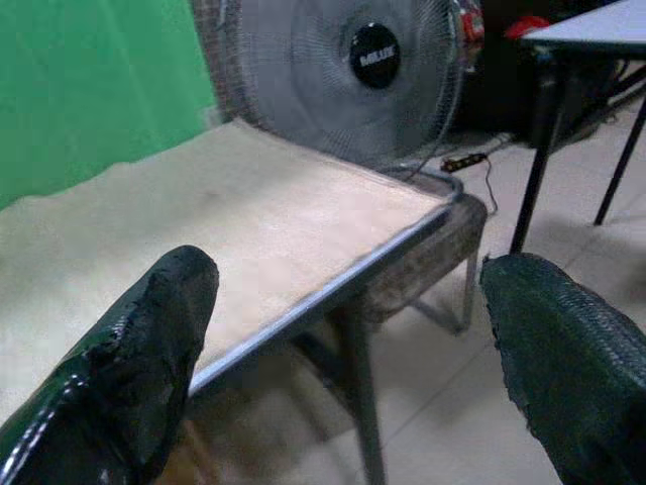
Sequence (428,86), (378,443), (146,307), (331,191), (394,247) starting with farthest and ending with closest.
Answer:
(428,86) → (378,443) → (331,191) → (394,247) → (146,307)

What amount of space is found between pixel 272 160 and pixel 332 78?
24.1 centimetres

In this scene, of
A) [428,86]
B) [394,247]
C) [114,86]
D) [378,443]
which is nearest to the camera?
[394,247]

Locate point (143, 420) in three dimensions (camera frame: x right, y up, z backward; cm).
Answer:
(-2.8, -2.9, -6.5)

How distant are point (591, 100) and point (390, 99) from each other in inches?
18.58

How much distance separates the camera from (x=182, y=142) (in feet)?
1.695

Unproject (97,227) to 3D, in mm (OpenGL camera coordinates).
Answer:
(-209, 10, -384)

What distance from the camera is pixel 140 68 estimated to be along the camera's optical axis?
46.1cm

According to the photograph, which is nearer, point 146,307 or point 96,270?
point 146,307

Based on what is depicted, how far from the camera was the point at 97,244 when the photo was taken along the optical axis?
360 mm

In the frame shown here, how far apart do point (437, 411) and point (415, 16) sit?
2.444 ft

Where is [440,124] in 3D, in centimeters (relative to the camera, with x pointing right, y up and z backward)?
(21.6, 20.6, -74.1)

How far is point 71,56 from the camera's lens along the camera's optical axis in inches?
16.52

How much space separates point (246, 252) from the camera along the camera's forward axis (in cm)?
31.6

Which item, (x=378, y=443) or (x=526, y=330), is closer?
(x=526, y=330)

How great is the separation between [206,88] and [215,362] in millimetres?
381

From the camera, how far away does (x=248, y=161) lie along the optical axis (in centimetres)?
45.6

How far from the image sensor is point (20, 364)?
0.252m

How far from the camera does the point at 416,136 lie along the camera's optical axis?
0.727 m

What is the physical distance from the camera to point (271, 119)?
601mm

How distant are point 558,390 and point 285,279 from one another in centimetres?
22.4

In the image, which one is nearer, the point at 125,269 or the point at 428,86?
the point at 125,269

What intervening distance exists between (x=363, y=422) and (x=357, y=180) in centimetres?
29.8
